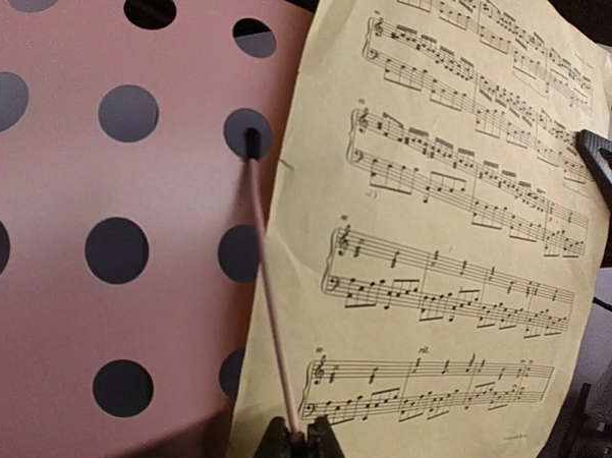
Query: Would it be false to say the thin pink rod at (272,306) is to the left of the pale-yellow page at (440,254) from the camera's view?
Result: no
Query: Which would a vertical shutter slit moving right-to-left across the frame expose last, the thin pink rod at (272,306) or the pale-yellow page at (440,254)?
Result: the thin pink rod
